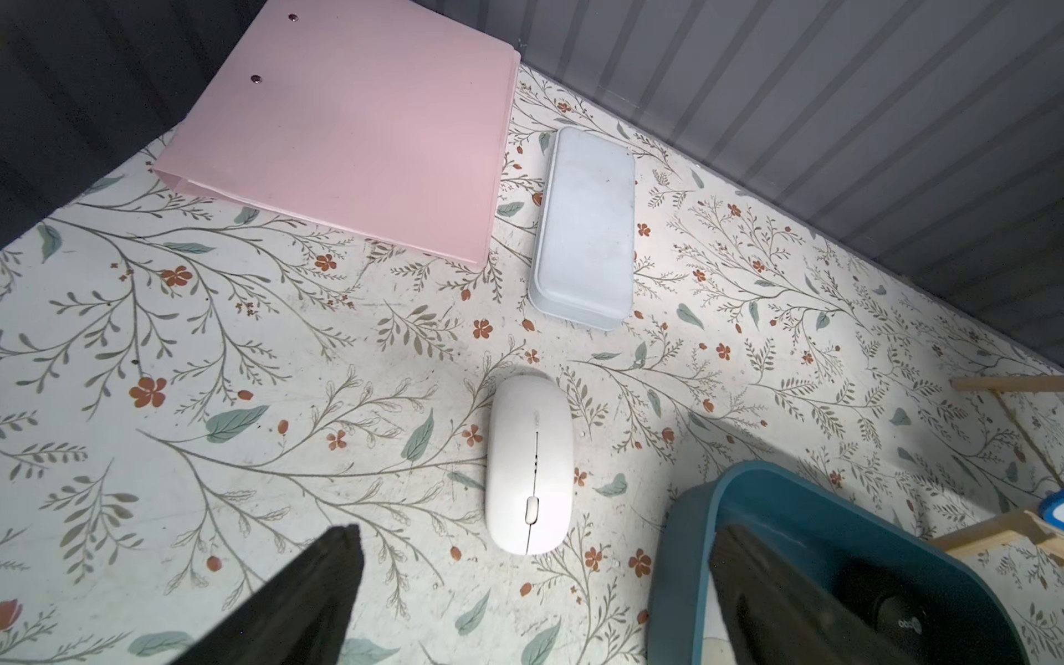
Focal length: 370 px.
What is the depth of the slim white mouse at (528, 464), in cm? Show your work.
Actual size ≈ 5.8 cm
Opposite edges: (486, 463), (574, 466)
Size in the image = √((574 - 486)² + (466 - 463)²) = 88 px
Depth = focal length · actual size / size in the image = 370 · 5.8 / 88 = 24.4 cm
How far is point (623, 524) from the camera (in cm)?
27.1
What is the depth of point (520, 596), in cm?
23.5
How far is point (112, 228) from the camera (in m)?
0.254
